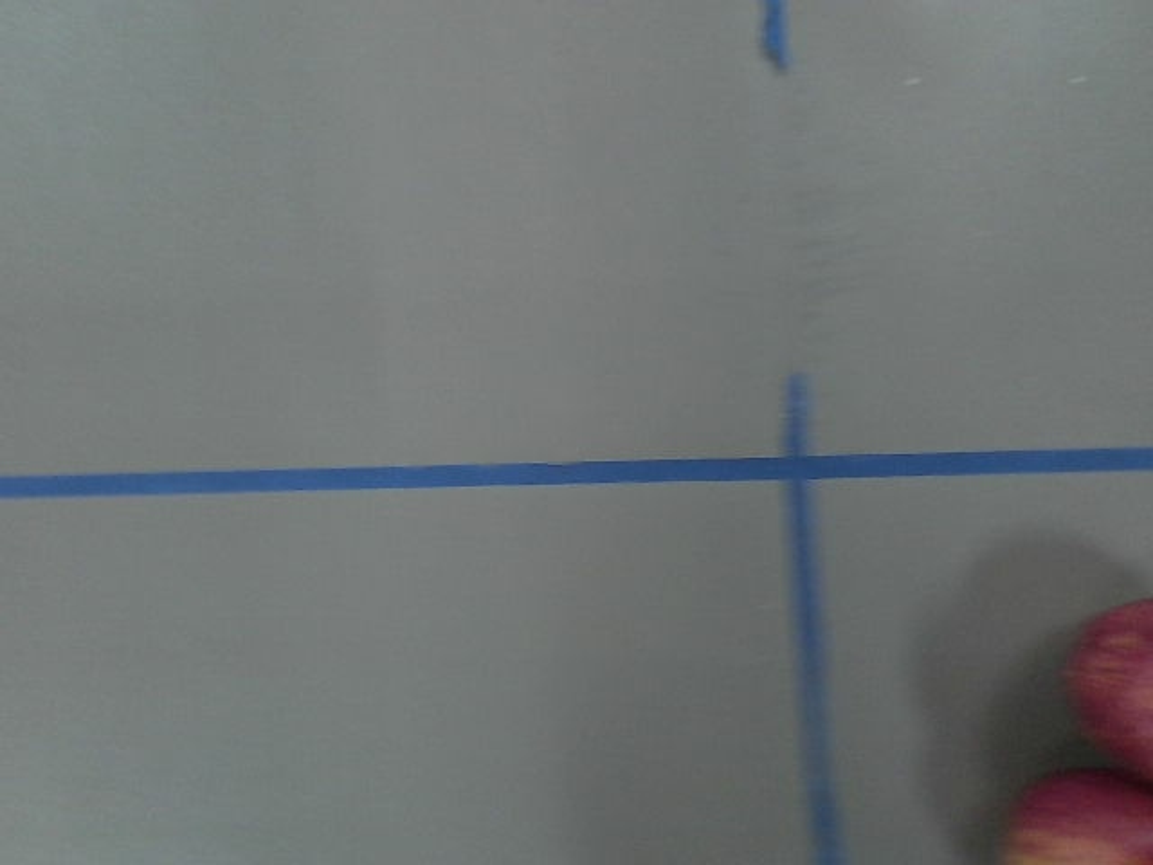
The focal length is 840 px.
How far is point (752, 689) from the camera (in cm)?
35.7
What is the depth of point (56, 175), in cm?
37.9
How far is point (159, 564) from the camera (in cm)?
37.6
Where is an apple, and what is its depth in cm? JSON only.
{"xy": [1110, 665], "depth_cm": 29.8}
